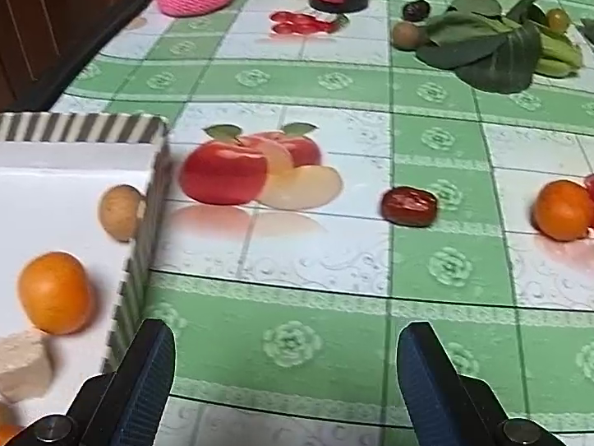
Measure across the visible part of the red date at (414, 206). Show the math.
Actual size ~ 2.8 cm
Edge pixels: (381, 203), (437, 209)
Size in pixels = sqrt((437 - 381)**2 + (209 - 203)**2) = 56 px
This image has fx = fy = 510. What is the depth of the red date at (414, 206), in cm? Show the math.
Depth = focal length * actual size / size in pixels = 510 * 2.8 / 56 = 25.5 cm
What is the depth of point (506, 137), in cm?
29.3
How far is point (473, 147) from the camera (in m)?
0.288
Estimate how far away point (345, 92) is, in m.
0.333
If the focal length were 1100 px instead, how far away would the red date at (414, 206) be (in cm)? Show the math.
Depth = focal length * actual size / size in pixels = 1100 * 2.8 / 56 = 55.0 cm
